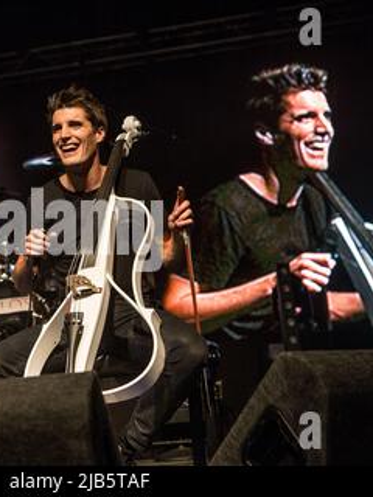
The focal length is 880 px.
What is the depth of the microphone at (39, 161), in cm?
671.1
